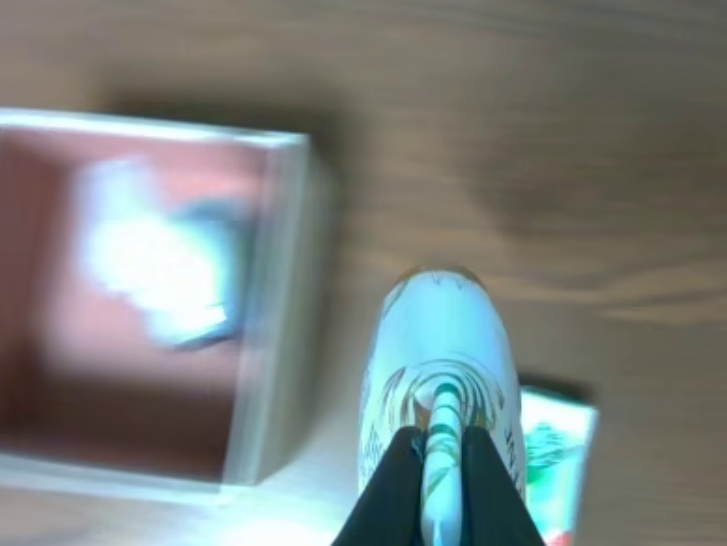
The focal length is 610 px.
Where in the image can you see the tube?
(436,371)

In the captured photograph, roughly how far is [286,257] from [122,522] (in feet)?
0.739

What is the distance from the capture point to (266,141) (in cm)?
34.6

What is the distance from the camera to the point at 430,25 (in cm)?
43.5

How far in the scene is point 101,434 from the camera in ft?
1.408

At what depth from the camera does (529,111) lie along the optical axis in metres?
0.413

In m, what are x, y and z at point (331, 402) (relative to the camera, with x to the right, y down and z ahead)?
(-0.019, 0.085, 0.407)

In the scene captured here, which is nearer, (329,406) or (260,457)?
(260,457)

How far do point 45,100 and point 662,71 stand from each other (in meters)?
0.451

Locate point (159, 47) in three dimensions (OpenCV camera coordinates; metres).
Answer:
(-0.150, -0.169, 0.467)

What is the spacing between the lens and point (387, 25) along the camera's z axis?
441 millimetres

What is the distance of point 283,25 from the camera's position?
454 millimetres

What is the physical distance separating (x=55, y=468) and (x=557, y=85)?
38.5 cm

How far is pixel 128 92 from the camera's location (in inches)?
18.34

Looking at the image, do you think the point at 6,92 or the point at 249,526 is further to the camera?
the point at 6,92

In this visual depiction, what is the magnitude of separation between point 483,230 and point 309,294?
12.4cm

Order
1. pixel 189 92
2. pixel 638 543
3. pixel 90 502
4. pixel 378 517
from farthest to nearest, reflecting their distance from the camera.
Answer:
pixel 189 92, pixel 90 502, pixel 638 543, pixel 378 517

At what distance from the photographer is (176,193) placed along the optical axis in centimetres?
44.7
